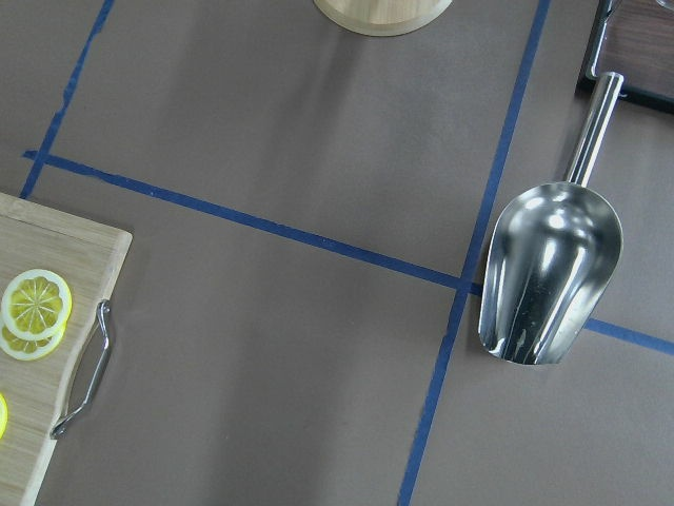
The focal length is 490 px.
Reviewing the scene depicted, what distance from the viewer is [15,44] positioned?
46.7cm

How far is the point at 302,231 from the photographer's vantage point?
42.6 centimetres

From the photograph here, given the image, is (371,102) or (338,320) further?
(371,102)

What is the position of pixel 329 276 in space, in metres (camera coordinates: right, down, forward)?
(-0.008, 0.022, 0.419)

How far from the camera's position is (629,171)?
0.424m

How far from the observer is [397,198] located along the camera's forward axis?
0.428 meters

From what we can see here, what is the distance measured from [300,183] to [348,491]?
0.259 metres

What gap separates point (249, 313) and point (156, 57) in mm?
258

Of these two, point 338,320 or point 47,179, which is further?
point 47,179

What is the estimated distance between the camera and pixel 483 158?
43.1cm

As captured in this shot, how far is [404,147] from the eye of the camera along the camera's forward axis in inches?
17.14

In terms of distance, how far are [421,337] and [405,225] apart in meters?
0.097

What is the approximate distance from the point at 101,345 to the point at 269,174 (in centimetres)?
20.5

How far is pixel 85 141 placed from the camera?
0.448 m

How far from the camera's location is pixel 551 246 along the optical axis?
0.375 m

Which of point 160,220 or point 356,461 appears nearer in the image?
point 356,461

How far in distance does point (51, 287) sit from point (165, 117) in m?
0.178

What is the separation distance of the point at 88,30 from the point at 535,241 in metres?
0.452

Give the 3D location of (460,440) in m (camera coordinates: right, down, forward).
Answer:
(0.099, 0.152, 0.393)

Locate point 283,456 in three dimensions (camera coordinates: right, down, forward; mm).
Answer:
(-44, 167, 396)

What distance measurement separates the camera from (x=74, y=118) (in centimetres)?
45.2
